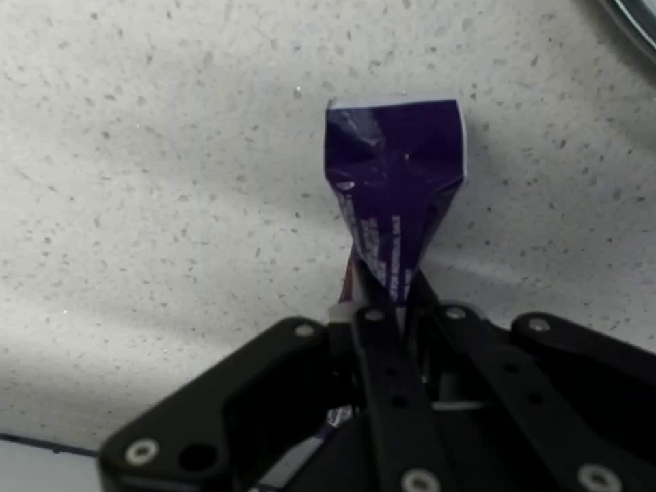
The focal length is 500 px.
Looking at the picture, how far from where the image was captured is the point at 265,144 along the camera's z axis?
0.577 feet

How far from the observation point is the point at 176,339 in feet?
0.760

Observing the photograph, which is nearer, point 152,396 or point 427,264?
point 427,264

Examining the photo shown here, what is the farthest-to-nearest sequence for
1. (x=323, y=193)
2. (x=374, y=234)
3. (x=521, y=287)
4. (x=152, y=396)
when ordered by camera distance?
(x=152, y=396), (x=521, y=287), (x=323, y=193), (x=374, y=234)

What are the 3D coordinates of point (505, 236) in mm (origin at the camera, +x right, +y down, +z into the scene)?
(68, -4, 198)

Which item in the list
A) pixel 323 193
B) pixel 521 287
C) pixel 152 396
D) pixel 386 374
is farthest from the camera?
pixel 152 396

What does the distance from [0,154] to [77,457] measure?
0.195 meters

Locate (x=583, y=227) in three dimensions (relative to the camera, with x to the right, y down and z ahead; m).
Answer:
(0.096, -0.007, 0.196)

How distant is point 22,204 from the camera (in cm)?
19.0

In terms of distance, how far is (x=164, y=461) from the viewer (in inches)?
3.23

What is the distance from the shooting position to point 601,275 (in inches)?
8.23

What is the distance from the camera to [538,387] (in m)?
0.097

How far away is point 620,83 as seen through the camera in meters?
0.165

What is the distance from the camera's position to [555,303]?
21.8 cm

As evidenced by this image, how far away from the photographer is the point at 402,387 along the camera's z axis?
96 mm

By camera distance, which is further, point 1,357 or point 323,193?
point 1,357

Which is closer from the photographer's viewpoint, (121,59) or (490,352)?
(490,352)

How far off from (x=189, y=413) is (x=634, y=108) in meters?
0.165

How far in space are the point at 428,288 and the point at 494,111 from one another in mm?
66

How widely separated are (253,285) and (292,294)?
1.7 centimetres

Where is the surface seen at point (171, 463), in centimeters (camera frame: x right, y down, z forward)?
(-2.6, 3.7, 8.3)

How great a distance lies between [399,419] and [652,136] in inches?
5.77

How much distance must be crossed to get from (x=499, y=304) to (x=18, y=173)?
0.200 metres
